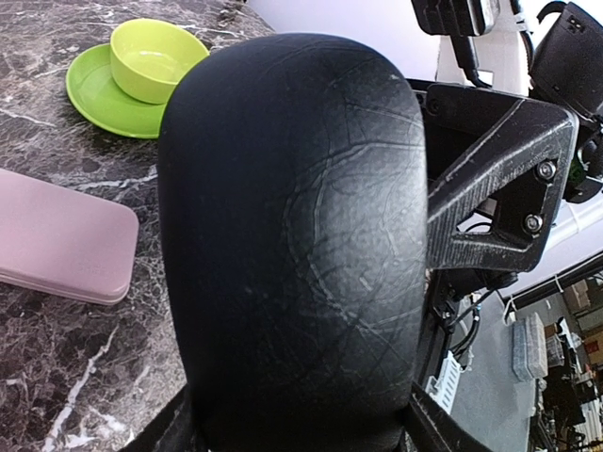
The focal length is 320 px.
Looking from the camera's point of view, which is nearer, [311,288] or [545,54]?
[311,288]

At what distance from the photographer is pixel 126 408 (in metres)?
0.173

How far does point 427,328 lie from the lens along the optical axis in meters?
0.419

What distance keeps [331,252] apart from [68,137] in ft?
0.925

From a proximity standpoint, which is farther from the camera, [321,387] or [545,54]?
[545,54]

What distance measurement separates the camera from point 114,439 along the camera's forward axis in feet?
0.515

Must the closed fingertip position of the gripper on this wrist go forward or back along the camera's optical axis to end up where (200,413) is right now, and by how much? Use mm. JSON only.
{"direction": "back", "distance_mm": 19}

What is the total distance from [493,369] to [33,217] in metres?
0.704

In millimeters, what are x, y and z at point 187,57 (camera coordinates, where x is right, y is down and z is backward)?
(-122, -194, -322)

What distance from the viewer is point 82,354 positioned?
17.3 cm

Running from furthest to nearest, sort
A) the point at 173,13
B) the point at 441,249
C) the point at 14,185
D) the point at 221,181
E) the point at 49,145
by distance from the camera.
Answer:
the point at 173,13
the point at 49,145
the point at 14,185
the point at 441,249
the point at 221,181

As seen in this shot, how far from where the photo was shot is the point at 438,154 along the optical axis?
0.447 feet

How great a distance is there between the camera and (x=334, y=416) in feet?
0.220

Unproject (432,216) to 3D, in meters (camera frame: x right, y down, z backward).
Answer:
(0.035, -0.003, -0.077)

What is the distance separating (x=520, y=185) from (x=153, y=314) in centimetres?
23.6

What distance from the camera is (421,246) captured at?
0.065 metres

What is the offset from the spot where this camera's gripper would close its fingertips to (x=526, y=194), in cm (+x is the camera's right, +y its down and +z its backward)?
(8.2, -6.6, -0.4)

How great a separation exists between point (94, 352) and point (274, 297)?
0.188m

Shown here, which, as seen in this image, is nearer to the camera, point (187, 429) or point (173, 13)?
point (187, 429)

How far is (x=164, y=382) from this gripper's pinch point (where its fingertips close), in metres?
0.152

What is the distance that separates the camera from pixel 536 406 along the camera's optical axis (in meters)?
0.576

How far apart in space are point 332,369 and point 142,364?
0.185m

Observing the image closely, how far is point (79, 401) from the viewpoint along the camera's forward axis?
0.156 m

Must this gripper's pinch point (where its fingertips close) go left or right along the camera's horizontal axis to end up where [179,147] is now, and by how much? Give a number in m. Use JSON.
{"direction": "left", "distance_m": 0.025}

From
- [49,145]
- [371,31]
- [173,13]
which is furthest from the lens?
[371,31]

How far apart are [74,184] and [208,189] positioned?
23.0 cm

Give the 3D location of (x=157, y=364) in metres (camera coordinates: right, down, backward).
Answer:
(-0.096, 0.098, -0.202)
